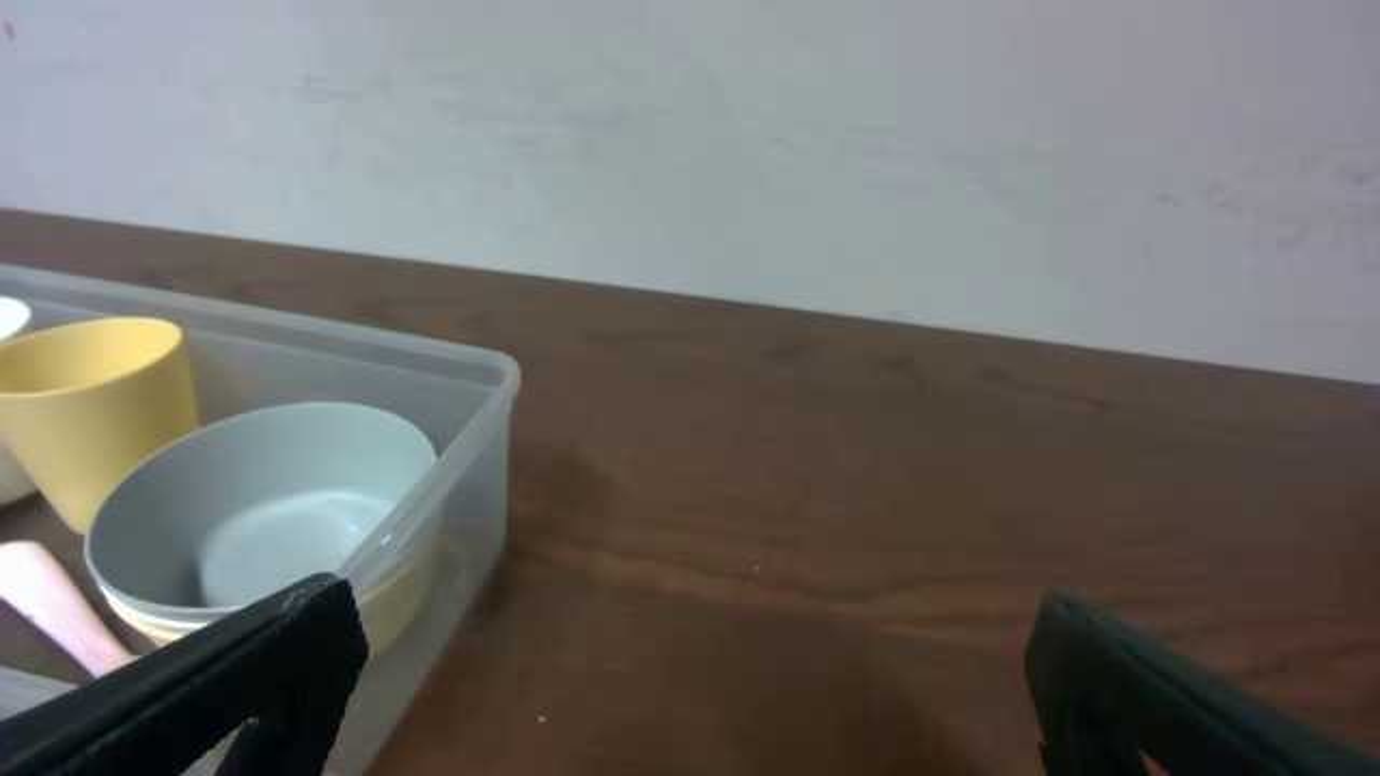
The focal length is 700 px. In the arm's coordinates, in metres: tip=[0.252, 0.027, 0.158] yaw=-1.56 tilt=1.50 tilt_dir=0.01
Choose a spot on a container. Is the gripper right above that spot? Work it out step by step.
Container: at (270, 356)
Going straight down, the gripper lands: below the image
Offset right in the image ≈ -0.192 m
Offset up in the image ≈ 0.220 m
Image right, in the arm's axes = (cos(yaw), sin(yaw)) = (cos(-1.56), sin(-1.56)) = (0.011, -1.000)
Image up, in the arm's axes = (-sin(yaw), cos(yaw)) = (1.000, 0.011)
Move = offset right · image right + offset up · image up = -0.192 · (0.011, -1.000) + 0.220 · (1.000, 0.011) = (0.218, 0.194) m
Target = tip + move = (0.252, 0.027) + (0.218, 0.194) = (0.470, 0.221) m
Distance to move = √(0.218² + 0.194²) = 0.292 m
Lined up (within 0.02 m)? 0.292 ≥ 0.02, so no
